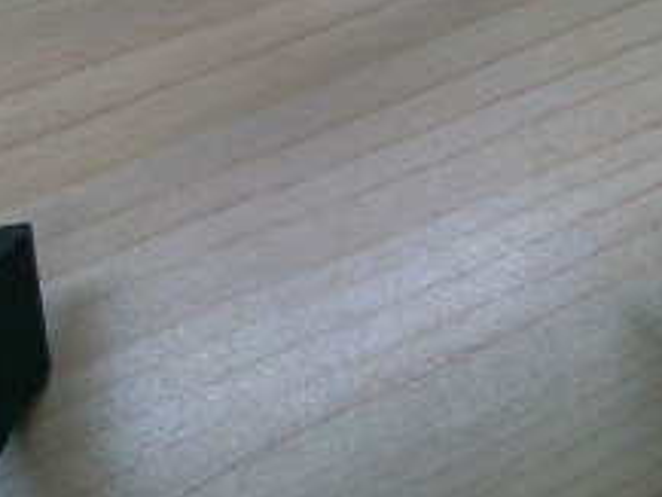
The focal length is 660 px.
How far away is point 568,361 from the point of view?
5.66 inches

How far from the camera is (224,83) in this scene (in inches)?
6.47

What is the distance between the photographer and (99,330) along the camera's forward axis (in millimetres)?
139

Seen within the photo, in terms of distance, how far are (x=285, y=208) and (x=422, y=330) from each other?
4.1 centimetres

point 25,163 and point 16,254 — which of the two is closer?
point 16,254

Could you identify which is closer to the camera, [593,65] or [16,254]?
[16,254]

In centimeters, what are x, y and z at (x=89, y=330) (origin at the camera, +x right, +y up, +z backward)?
(-5.1, -1.7, -13.9)

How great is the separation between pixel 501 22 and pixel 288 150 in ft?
0.231

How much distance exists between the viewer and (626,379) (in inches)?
5.63

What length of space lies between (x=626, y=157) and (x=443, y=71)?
1.94 inches

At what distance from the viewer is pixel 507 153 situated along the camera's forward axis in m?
0.162

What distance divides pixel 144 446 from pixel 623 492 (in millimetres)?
94

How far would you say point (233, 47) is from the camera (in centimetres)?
16.9

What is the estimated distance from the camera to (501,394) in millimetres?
140

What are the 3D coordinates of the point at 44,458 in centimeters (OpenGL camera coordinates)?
(-5.6, -4.1, -12.8)

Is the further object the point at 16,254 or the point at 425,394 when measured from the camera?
the point at 425,394

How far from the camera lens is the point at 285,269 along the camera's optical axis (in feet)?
0.482

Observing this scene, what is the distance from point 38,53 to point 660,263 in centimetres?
16.0

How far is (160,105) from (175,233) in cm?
3.5

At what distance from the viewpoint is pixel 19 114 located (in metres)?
0.156

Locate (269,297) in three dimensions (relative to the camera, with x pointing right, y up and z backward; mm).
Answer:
(-13, -10, -144)
